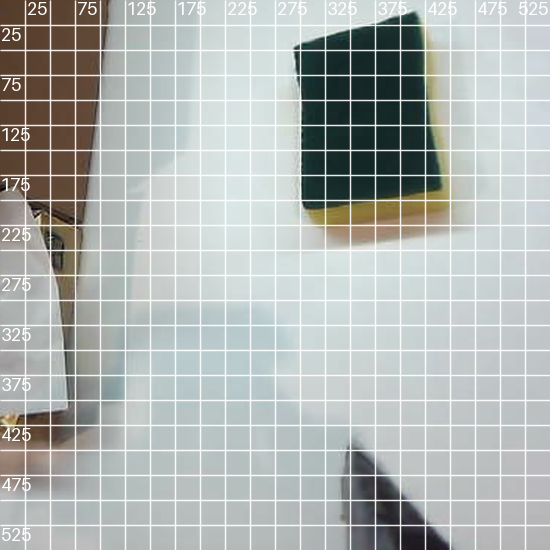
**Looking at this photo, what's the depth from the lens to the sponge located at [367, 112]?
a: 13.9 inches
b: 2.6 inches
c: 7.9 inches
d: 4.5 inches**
a

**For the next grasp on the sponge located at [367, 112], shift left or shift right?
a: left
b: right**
b

